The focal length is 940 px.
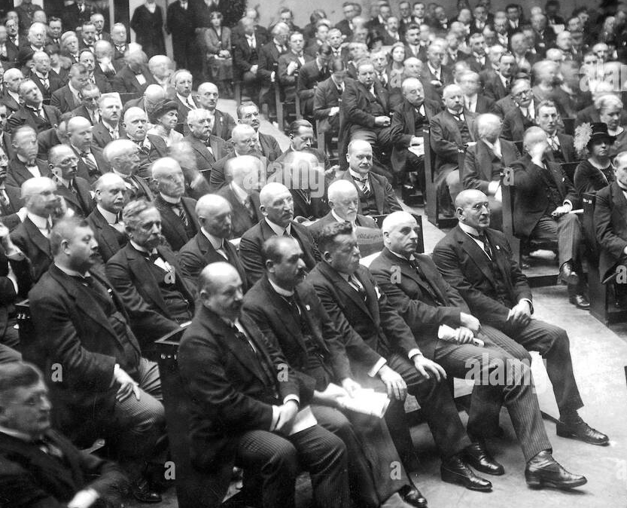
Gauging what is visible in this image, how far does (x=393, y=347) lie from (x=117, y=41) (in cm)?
548

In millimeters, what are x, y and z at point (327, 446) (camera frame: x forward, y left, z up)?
(3402, -50, -685)

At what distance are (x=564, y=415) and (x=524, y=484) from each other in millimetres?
522

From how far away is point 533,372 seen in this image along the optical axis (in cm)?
493

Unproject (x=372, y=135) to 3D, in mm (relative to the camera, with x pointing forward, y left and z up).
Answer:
(7270, -459, 917)

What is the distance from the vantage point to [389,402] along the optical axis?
12.7 feet

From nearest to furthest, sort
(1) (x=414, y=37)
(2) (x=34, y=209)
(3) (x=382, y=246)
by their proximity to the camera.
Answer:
(2) (x=34, y=209) → (3) (x=382, y=246) → (1) (x=414, y=37)

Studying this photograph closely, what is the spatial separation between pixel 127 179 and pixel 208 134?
3.96ft

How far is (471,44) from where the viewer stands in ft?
29.5

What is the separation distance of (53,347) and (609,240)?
329 centimetres

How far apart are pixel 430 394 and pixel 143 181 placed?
205 cm

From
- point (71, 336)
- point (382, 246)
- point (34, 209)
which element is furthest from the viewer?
point (382, 246)

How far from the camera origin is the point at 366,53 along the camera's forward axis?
8.09 metres

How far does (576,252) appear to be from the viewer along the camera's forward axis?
5.67 meters

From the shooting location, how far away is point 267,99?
8.95 meters

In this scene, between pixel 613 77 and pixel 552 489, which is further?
pixel 613 77

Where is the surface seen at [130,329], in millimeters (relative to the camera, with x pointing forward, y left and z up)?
(3904, 759, -313)

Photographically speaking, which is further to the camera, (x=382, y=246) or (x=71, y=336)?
(x=382, y=246)

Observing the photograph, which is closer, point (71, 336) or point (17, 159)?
point (71, 336)

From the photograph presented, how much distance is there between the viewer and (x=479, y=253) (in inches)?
179

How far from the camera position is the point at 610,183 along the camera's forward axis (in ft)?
18.5

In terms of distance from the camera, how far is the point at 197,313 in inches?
134

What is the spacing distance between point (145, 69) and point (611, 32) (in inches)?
183
